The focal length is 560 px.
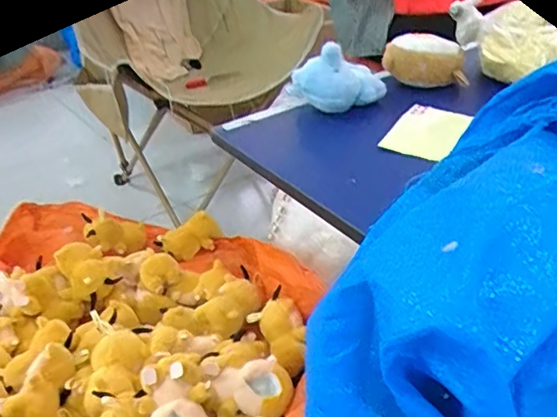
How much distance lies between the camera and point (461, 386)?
0.924ft

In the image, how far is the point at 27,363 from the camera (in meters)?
0.932

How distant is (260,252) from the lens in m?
1.117

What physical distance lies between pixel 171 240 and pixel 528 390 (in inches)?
42.95

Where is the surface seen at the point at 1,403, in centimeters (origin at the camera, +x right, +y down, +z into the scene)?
(-41.3, 29.0, 83.6)

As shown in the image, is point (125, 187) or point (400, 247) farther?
point (125, 187)

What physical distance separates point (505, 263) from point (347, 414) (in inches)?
6.00

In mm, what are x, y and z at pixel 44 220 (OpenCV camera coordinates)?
(-525, 27, 1262)

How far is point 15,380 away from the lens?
0.927m

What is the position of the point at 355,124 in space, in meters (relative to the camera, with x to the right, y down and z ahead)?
(0.108, -0.118, 0.790)

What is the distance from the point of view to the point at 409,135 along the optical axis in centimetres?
64.9

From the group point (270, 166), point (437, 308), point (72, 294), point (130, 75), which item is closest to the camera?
point (437, 308)

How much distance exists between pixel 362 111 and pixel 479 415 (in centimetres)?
55.7

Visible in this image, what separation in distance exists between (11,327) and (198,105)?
719 millimetres

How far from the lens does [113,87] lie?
1.318m

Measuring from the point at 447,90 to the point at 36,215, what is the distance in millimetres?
973

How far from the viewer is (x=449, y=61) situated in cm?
72.7

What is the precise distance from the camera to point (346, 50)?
67.21 inches

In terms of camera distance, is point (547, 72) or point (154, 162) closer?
point (547, 72)

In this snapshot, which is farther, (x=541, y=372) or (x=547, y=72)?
(x=547, y=72)

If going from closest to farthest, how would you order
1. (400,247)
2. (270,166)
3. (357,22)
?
(400,247) < (270,166) < (357,22)

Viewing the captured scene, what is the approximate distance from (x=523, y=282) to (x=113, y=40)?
1.585 meters

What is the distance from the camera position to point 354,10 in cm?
160.9
